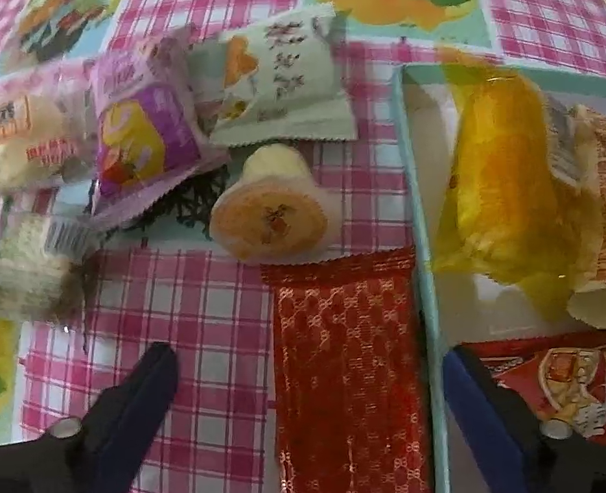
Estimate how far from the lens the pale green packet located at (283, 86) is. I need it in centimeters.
17.6 cm.
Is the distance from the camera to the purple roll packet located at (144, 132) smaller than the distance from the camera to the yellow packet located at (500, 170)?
Nope.
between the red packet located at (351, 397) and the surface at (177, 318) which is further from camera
The surface at (177, 318).
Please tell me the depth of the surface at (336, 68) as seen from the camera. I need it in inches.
7.1 in.
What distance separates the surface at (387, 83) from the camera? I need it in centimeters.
19.5 cm.
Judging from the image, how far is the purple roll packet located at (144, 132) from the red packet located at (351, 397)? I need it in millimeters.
133 mm.
